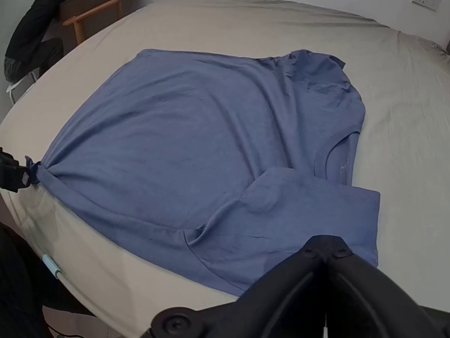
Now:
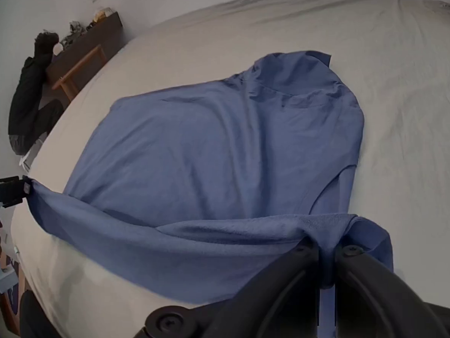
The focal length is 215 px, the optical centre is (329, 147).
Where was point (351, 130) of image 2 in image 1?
[356, 114]
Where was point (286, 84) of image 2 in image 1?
[313, 74]
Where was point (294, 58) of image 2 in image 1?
[321, 58]
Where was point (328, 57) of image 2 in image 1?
[343, 64]
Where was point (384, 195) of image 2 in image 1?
[376, 155]
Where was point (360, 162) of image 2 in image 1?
[362, 132]
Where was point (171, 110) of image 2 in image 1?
[210, 69]
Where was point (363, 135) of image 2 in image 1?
[364, 119]
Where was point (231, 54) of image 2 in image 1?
[261, 41]
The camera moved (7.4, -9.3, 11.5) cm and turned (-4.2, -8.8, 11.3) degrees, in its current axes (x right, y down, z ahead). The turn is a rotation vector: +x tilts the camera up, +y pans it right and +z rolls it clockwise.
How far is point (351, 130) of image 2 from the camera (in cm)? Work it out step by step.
Match in image 1: (356, 114)
Lens distortion: small
Corrected for the turn = (356, 114) rotated by (4.2, 8.8, -11.3) degrees = (382, 88)
Parallax in y = 88 - 130 = -42 px
Pixels from centre = 88 - 147 = -59 px
Depth = (focal length * move down - pixels from centre * move ahead) / parallax = (215 * (-9.3) - (-59) * 11.5) / (-42) = (-1999.5 - (-678.5)) / (-42) = -1321 / (-42) = 31.5 cm
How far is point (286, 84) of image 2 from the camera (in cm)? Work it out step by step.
Match in image 1: (313, 74)
Lens distortion: small
Corrected for the turn = (313, 74) rotated by (4.2, 8.8, -11.3) degrees = (330, 58)
Parallax in x = 330 - 286 = 44 px
Pixels from centre = 330 - 329 = 1 px
Depth = (focal length * move right - pixels from centre * move ahead) / parallax = (215 * 7.4 - 1 * 11.5) / 44 = (1591 - 11.5) / 44 = 1579.5 / 44 = 35.9 cm
